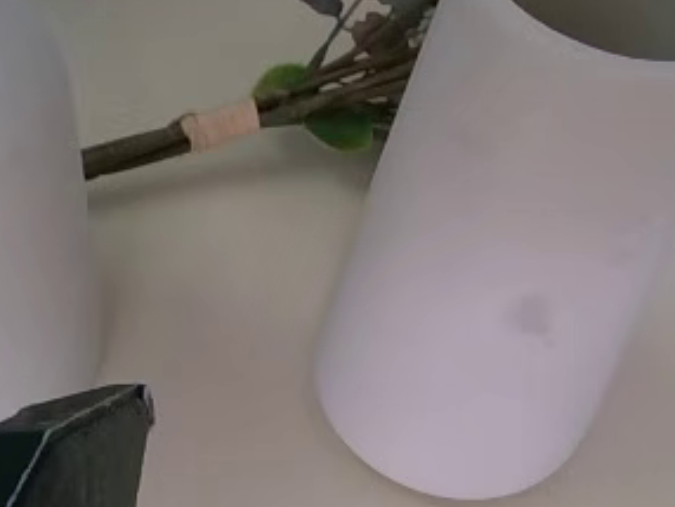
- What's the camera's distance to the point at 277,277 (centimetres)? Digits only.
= 29.1
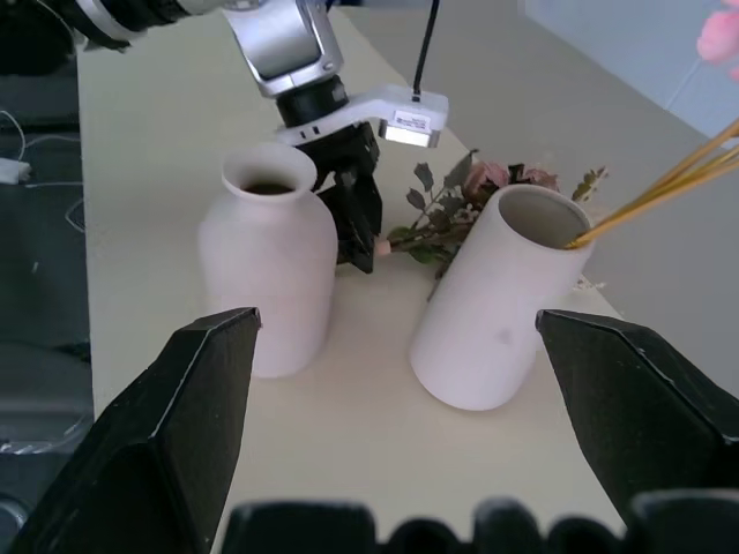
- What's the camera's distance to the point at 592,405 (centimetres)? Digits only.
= 8.2
